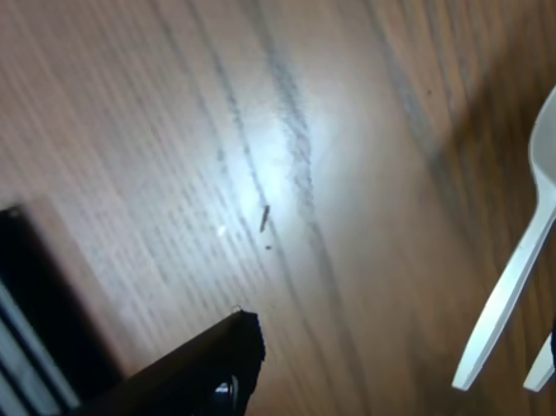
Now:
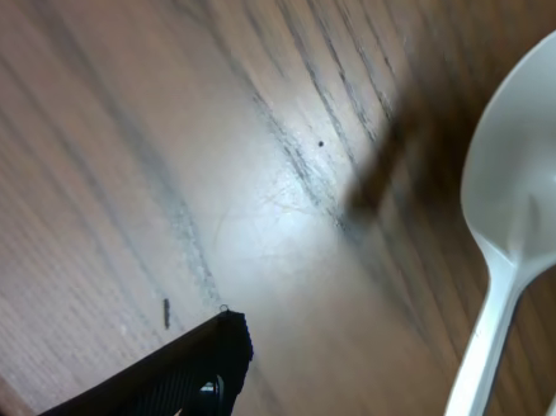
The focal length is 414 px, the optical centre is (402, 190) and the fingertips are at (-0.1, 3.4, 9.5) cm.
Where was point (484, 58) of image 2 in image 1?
out of view
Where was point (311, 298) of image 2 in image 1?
[391, 214]
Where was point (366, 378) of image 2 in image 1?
[421, 285]
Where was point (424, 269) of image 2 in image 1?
[487, 197]
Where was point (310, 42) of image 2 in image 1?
[439, 24]
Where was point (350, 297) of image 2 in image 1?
[424, 217]
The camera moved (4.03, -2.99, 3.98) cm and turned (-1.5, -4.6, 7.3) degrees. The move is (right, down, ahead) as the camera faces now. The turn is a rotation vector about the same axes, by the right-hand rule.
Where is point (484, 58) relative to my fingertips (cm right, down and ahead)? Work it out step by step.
In image 1: out of view, so can't triangulate
Estimated depth ~ 10.1 cm
Right of the camera = (x - centre x) * depth / focal length = (484 - 402) * 10.1 / 414 = 2.0 cm
Down from the camera = (y - centre y) * depth / focal length = (58 - 190) * 10.1 / 414 = -3.2 cm
From the fingertips = (right, down, depth) - fingertips = (2.0, -3.2, 10.1) - (-0.1, 3.4, 9.5) = (2.1, -6.6, 0.6) cm
Between the fingers? no
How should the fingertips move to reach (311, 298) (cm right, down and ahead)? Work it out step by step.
In image 1: (391, 214)
Lens distortion: small
With the camera's turn undone = (391, 214) rotated by (1.5, 4.6, -7.3) degrees = (427, 202)
Disparity in x = 427 - 311 = 116 px
Pixels from centre = 427 - 402 = 25 px
Depth = (focal length * move right - pixels from centre * move ahead) / disparity = (414 * 4.03 - 25 * 3.98) / 116 = (1668.42 - 99.5) / 116 = 1568.92 / 116 = 13.5 cm
Right of the camera = (x - centre x) * depth / focal length = (311 - 402) * 13.5 / 414 = -3.0 cm
Down from the camera = (y - centre y) * depth / focal length = (298 - 190) * 13.5 / 414 = 3.5 cm
From the fingertips = (right, down, depth) - fingertips = (-3.0, 3.5, 13.5) - (-0.1, 3.4, 9.5) = (-2.9, 0.1, 4.0) cm
Between the fingers? no
